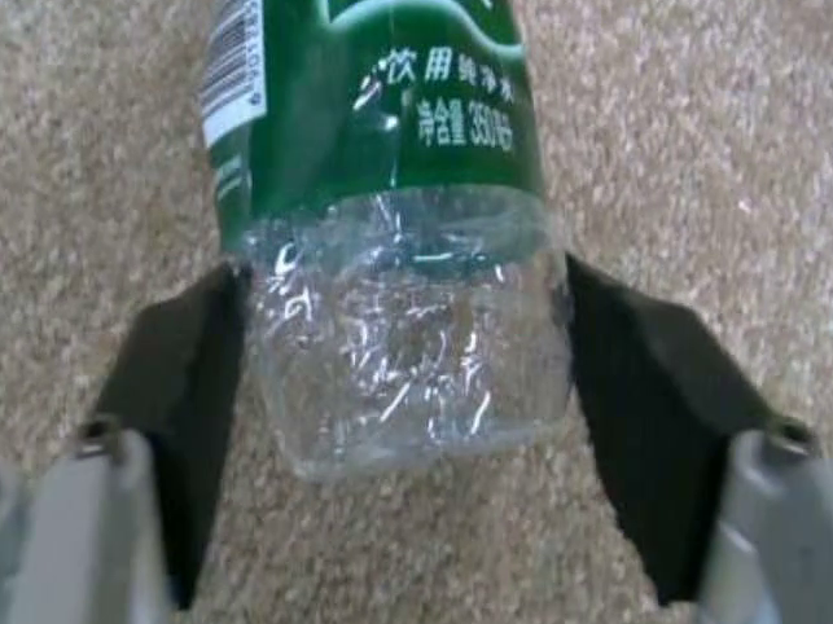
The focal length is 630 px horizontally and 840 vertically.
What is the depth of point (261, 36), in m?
0.114
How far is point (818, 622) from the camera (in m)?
0.068
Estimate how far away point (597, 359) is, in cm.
11.0
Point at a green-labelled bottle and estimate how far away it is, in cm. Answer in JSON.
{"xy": [371, 130], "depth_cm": 10.6}
